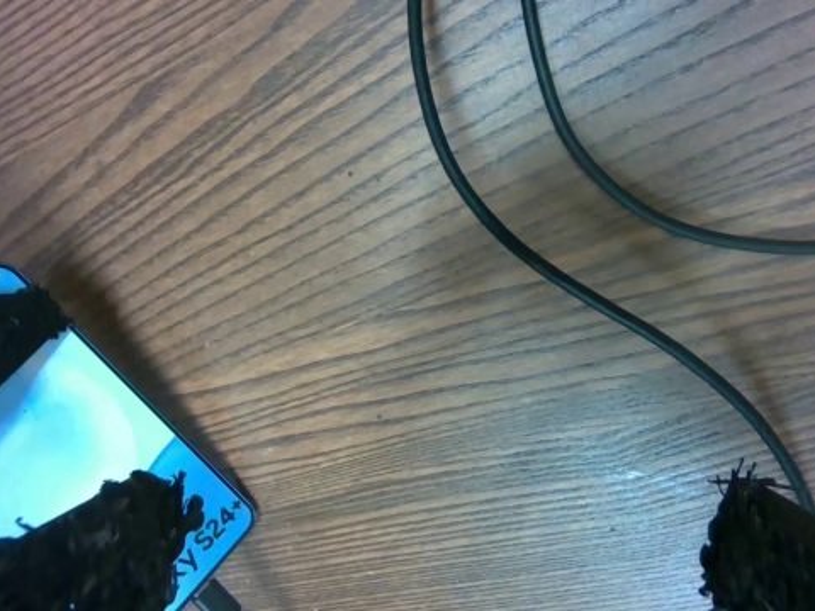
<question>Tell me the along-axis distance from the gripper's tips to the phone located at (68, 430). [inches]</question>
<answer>~4.2 in</answer>
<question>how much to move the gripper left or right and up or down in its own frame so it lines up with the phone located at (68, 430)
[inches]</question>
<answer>Left 6.2 in and down 2.7 in</answer>
